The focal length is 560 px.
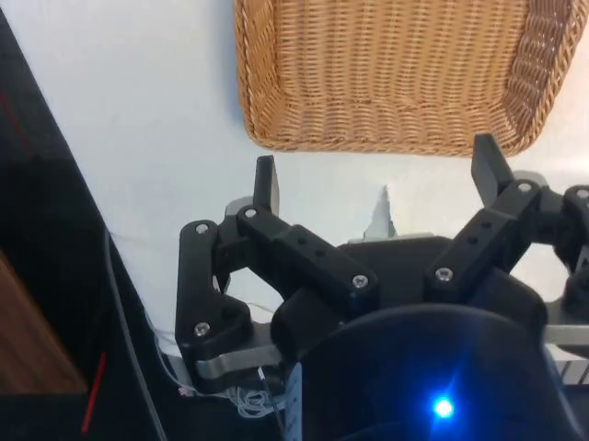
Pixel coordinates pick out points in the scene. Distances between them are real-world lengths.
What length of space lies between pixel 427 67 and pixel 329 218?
9.32 inches

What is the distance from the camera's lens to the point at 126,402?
1.14 metres

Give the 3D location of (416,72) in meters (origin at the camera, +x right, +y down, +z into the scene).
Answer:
(0.121, -0.160, 0.567)

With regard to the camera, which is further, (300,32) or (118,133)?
(118,133)

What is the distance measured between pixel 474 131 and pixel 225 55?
0.885 feet

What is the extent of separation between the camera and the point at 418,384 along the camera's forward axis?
4.15 inches

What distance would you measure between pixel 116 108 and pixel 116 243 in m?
0.23

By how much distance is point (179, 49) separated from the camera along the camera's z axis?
22.37 inches

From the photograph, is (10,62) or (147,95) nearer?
(147,95)

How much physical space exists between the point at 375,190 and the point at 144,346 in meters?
0.57

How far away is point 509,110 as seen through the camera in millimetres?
583

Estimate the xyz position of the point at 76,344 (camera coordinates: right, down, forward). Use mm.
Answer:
(-464, 242, 1191)

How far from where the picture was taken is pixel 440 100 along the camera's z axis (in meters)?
0.59

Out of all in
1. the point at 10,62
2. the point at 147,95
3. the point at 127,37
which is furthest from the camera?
the point at 10,62

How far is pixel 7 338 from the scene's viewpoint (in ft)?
3.30

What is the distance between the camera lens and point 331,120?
0.59m

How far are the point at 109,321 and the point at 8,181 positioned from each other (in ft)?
2.17

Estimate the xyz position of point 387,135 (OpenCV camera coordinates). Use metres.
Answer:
(0.096, -0.100, 0.588)

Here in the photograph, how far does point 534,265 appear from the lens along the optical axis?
0.79m

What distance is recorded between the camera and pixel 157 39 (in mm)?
561

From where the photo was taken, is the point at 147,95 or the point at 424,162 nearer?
the point at 147,95

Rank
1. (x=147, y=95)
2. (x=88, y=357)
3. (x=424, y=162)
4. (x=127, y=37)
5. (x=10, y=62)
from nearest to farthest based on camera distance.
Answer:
1. (x=127, y=37)
2. (x=147, y=95)
3. (x=424, y=162)
4. (x=88, y=357)
5. (x=10, y=62)

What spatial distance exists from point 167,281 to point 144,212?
0.14m
